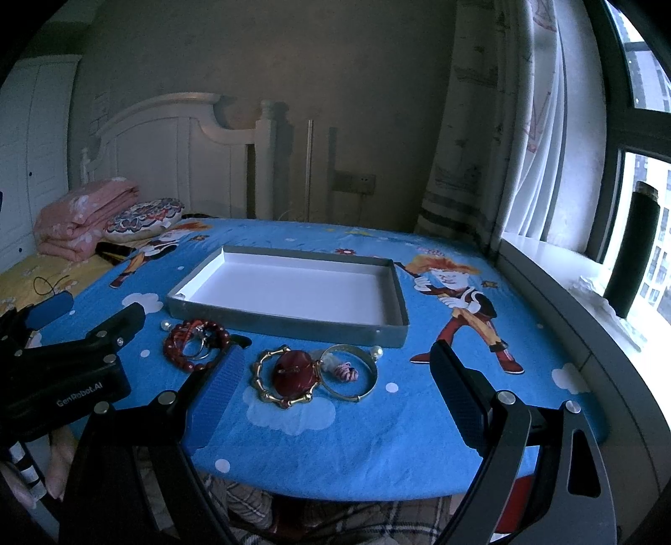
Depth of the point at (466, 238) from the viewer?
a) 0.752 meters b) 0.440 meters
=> a)
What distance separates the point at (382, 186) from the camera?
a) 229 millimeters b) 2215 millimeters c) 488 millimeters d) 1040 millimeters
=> d)
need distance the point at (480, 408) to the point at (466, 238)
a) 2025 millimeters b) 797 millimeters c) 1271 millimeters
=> b)
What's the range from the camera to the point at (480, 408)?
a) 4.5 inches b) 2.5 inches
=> b)
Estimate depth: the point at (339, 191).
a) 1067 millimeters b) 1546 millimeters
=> a)
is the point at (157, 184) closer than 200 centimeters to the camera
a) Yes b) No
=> a)
